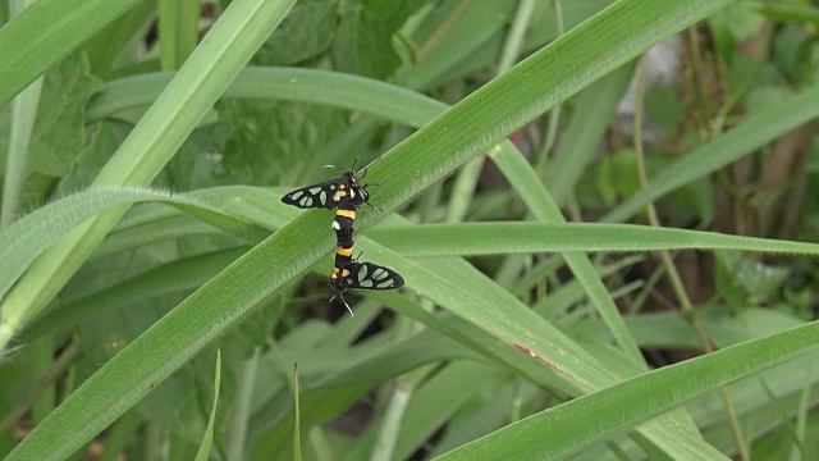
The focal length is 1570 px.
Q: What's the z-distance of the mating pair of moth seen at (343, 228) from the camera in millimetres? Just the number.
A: 306
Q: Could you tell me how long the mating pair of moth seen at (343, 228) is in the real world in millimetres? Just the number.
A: 27
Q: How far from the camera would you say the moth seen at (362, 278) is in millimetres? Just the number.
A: 334
